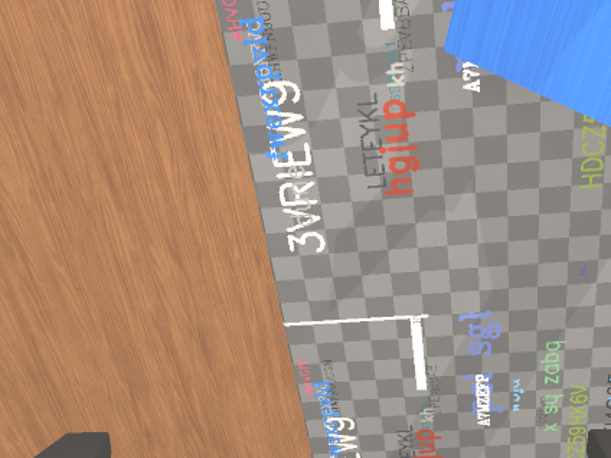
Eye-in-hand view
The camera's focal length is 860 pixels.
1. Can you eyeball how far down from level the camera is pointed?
55 deg
